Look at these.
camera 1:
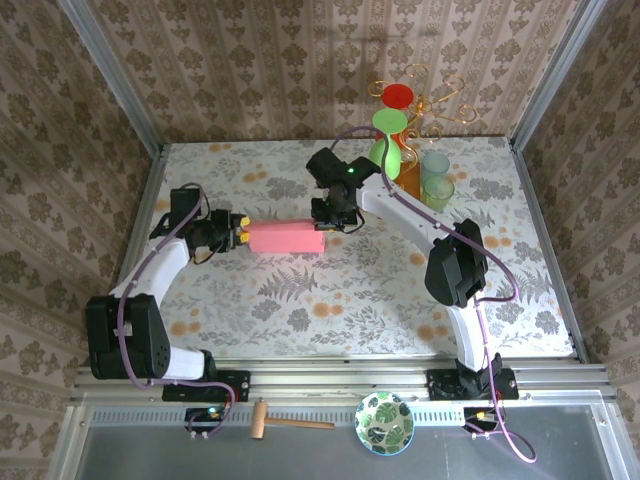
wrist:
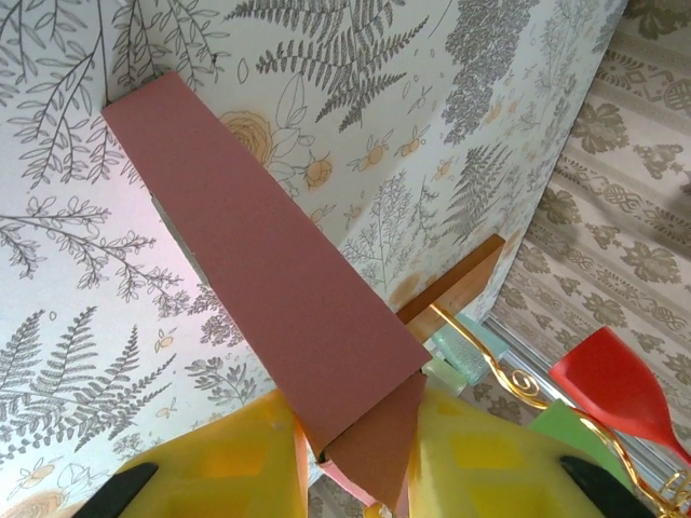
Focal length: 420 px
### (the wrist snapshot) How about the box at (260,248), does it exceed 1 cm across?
Yes.

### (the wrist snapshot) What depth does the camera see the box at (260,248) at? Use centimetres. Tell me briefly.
Looks like 10 cm.

